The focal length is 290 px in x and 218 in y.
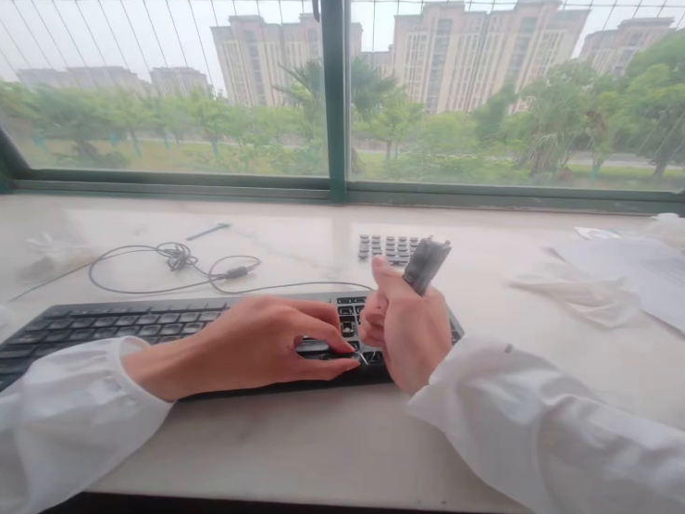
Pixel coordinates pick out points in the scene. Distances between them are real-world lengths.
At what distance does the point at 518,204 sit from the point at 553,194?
9.6cm

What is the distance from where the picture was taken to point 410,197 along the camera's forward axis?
787 mm

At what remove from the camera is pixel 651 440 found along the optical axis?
0.402ft

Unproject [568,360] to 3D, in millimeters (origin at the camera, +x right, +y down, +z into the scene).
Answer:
(213, 127, 236)

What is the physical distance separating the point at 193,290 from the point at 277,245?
179 millimetres

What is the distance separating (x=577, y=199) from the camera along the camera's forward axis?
29.15 inches

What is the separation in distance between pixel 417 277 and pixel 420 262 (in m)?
0.014

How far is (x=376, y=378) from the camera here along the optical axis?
0.750ft

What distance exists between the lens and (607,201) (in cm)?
72.7

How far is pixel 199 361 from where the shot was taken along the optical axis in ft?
0.626

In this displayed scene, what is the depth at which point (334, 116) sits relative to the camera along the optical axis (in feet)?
2.122

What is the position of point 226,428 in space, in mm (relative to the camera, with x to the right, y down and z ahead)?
(-79, 156, 193)

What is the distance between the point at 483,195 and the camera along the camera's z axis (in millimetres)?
764

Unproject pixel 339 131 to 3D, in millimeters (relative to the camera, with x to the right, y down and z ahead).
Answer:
(-1, -355, 658)

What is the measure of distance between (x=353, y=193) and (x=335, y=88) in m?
0.287

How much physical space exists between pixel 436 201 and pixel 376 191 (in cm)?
16.6

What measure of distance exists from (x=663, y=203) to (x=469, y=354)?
99.5cm

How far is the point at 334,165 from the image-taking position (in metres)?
0.721
